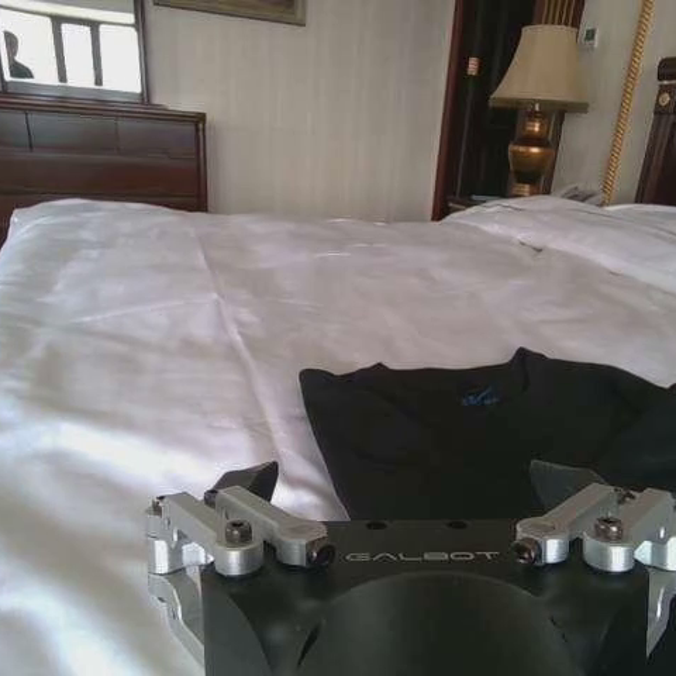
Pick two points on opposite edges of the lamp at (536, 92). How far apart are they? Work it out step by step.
Physical span ~ 58.3 cm
Endpoints: (526, 27), (548, 166)
Span in pixels = sqrt((548 - 526)**2 + (166 - 27)**2) = 141 px
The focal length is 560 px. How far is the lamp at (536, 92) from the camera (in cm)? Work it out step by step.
Distance = focal length * physical span / span in pixels = 560 * 58.3 / 141 = 231.5 cm
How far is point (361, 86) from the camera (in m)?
3.397
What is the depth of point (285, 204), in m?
3.475
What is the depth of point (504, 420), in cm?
50.5
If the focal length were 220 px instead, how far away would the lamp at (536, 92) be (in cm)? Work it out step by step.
Distance = focal length * physical span / span in pixels = 220 * 58.3 / 141 = 91.0 cm
